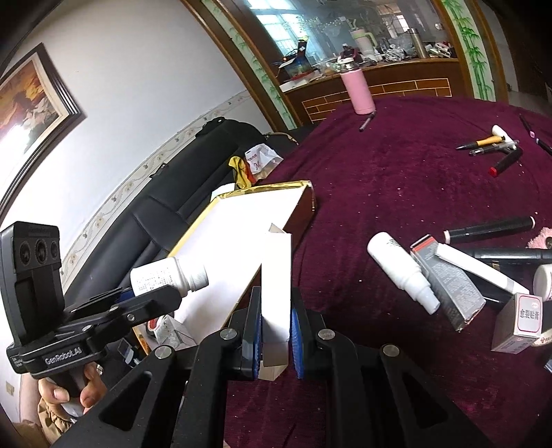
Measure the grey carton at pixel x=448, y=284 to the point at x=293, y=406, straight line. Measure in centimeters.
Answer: About 17.1 centimeters
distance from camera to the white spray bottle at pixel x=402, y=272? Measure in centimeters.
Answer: About 16.6 centimeters
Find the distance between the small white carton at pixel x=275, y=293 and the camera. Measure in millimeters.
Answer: About 96 millimeters
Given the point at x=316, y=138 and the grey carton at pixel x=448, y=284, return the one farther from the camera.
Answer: The point at x=316, y=138
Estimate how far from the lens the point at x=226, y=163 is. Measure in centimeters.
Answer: About 125.9 centimeters
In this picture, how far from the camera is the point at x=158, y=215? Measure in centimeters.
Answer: About 101.1 centimeters
